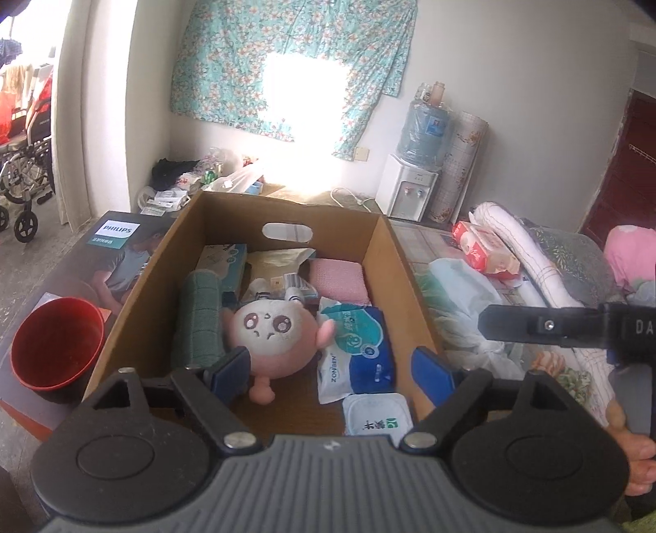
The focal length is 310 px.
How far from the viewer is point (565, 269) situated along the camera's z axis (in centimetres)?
58.6

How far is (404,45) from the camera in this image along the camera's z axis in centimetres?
142.1

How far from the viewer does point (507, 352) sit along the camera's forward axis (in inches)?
12.48

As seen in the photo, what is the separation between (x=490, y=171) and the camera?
197.5 cm

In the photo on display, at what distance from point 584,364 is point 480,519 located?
59.3 centimetres

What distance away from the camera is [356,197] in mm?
2013

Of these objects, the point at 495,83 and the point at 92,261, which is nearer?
the point at 92,261

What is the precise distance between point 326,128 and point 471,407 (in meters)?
1.939

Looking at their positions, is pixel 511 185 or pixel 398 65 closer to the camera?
pixel 398 65

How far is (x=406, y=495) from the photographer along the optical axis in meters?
0.044

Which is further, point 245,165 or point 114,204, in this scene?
point 245,165

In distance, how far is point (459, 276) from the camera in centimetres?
38.0

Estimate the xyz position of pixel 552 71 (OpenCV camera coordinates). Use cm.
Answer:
(168.1, -158.2, 144.1)

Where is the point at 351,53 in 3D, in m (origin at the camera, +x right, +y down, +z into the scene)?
(0.122, -1.340, 1.443)

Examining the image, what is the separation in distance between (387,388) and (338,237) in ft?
0.845

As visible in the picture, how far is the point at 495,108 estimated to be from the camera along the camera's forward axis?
1.674 meters

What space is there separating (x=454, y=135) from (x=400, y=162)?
43.0 centimetres

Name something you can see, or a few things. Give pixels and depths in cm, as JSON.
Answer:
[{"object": "teal carton", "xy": [222, 262], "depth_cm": 42.5}, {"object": "folded pink cloth", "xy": [338, 279], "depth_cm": 45.3}, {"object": "white lidded tub", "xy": [377, 414], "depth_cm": 25.8}, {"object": "rolled green towel", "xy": [201, 324], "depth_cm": 29.2}, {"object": "blue-and-white wipes pack", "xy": [357, 349], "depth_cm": 33.6}, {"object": "cardboard box", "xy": [386, 246], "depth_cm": 42.5}]
